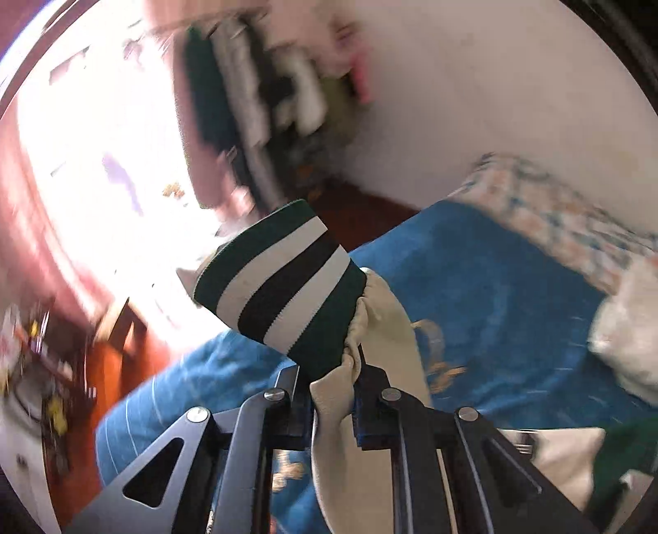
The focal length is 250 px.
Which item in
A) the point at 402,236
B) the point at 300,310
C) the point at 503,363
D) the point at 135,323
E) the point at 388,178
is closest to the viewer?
the point at 300,310

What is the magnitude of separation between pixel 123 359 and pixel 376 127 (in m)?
1.741

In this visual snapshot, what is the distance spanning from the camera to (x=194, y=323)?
1.010 metres

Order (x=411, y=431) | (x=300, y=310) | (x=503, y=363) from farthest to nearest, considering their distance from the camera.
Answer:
(x=503, y=363) → (x=300, y=310) → (x=411, y=431)

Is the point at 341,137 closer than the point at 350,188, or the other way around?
the point at 341,137

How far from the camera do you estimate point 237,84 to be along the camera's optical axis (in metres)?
0.674

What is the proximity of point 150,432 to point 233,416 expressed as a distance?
31.1 centimetres

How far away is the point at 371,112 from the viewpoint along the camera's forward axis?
3.750 feet

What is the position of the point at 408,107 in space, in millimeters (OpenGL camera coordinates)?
(386, 811, -953)

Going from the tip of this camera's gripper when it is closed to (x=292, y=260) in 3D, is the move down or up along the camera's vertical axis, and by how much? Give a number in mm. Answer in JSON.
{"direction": "up", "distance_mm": 41}

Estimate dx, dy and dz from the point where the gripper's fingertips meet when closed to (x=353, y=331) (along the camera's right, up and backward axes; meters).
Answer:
(0.011, 0.013, 0.029)

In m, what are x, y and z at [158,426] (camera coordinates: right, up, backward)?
(-0.227, -0.200, -0.236)

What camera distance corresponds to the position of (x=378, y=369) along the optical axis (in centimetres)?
9.4

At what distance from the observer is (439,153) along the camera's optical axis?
0.987m

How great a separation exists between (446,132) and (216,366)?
3.855ft

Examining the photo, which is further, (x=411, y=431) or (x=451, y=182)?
(x=451, y=182)

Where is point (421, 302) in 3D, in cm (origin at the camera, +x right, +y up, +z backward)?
(13.3, -3.5, -33.9)

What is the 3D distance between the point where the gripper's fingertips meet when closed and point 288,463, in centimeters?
18.5

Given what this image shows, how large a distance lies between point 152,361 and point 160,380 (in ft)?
2.540

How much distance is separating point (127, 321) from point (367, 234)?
4.202 feet

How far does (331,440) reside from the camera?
0.272 feet

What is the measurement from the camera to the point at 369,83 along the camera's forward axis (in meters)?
1.020

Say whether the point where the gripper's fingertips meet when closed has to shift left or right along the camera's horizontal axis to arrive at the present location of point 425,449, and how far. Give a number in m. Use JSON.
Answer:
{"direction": "right", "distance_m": 0.026}

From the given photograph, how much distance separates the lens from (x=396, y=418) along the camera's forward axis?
70mm

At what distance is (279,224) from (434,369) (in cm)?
26.6

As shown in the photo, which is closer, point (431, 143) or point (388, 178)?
point (431, 143)

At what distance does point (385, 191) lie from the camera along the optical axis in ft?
4.700
